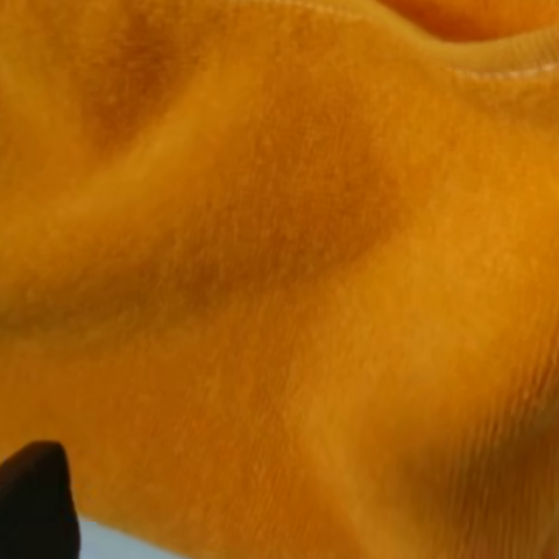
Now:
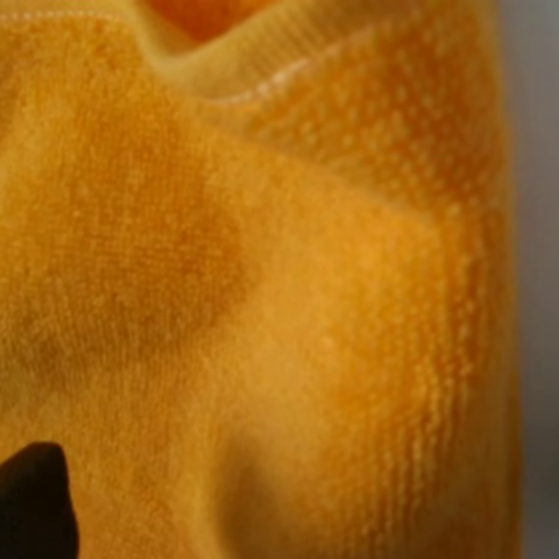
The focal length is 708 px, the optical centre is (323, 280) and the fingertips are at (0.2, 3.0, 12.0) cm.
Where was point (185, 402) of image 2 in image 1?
[313, 324]
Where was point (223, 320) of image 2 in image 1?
[364, 256]
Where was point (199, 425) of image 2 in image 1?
[326, 342]
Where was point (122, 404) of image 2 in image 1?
[253, 326]
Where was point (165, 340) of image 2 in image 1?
[307, 272]
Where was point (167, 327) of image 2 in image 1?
[311, 261]
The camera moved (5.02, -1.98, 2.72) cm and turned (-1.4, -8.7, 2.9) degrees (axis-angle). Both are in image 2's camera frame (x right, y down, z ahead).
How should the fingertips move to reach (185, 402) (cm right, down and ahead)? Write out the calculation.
In image 1: (313, 324)
Lens distortion: small
Without the rotation = (313, 324) rotated by (1.4, 8.7, -2.9) degrees = (423, 305)
Shift in x = 423 - 185 = 238 px
Pixels from centre = 423 - 323 = 100 px
Depth = (focal length · move right - pixels from centre · move ahead) / shift = (708 · 5.02 - 100 · 2.72) / 238 = (3554.16 - 272) / 238 = 3282.16 / 238 = 13.8 cm
Right of the camera = (x - centre x) · depth / focal length = (185 - 323) · 13.8 / 708 = -2.7 cm
Down from the camera = (y - centre y) · depth / focal length = (402 - 280) · 13.8 / 708 = 2.4 cm
From the fingertips = (right, down, depth) - fingertips = (-2.7, 2.4, 13.8) - (0.2, 3.0, 12.0) = (-2.9, -0.6, 1.8) cm
Between the fingers? no
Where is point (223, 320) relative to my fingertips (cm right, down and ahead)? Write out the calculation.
In image 1: (364, 256)
Lens distortion: small
Without the rotation = (364, 256) rotated by (1.4, 8.7, -2.9) degrees = (472, 233)
Shift in x = 472 - 223 = 249 px
Pixels from centre = 472 - 323 = 149 px
Depth = (focal length · move right - pixels from centre · move ahead) / shift = (708 · 5.02 - 149 · 2.72) / 249 = (3554.16 - 405.28) / 249 = 3148.88 / 249 = 12.6 cm
Right of the camera = (x - centre x) · depth / focal length = (223 - 323) · 12.6 / 708 = -1.8 cm
Down from the camera = (y - centre y) · depth / focal length = (320 - 280) · 12.6 / 708 = 0.7 cm
From the fingertips = (right, down, depth) - fingertips = (-1.8, 0.7, 12.6) - (0.2, 3.0, 12.0) = (-2.0, -2.3, 0.6) cm
Between the fingers? no
